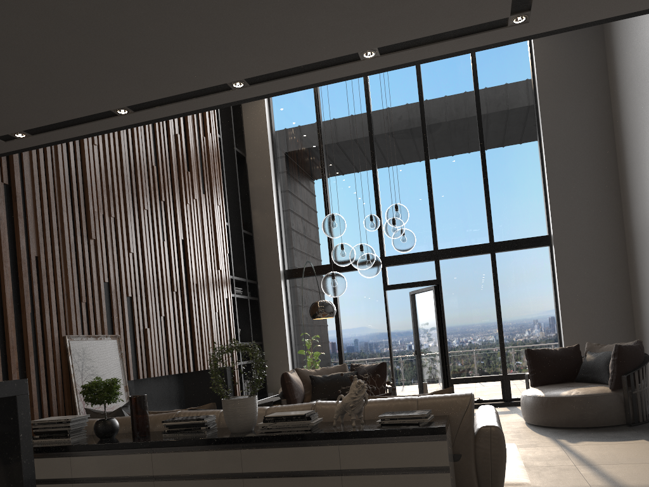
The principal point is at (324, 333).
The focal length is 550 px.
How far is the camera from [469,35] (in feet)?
9.13

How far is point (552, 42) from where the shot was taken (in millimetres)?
8184

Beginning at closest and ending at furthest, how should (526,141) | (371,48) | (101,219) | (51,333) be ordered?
1. (371,48)
2. (51,333)
3. (101,219)
4. (526,141)

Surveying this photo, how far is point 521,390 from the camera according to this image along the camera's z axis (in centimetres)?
855

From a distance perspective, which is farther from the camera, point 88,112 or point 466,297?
point 466,297

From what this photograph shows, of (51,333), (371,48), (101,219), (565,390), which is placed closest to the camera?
(371,48)

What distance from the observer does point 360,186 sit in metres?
9.22

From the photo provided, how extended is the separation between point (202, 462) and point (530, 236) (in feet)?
22.8

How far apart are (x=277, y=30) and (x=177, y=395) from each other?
5353mm

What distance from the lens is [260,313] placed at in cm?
938

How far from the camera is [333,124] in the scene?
9341mm

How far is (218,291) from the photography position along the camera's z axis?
24.8 feet

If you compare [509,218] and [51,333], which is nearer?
[51,333]

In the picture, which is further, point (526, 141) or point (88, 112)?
point (526, 141)

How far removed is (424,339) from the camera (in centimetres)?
940

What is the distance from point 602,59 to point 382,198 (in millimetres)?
3683

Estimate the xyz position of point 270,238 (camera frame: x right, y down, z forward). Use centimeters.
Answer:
(-91, -160, 936)

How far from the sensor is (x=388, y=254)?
9.11 meters

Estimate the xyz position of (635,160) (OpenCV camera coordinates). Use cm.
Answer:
(401, -223, 715)

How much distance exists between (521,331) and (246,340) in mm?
4314

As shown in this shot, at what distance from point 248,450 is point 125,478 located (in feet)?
2.72

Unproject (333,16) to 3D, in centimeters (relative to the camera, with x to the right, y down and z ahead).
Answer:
(4, -143, 251)

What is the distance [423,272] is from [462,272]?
62 cm
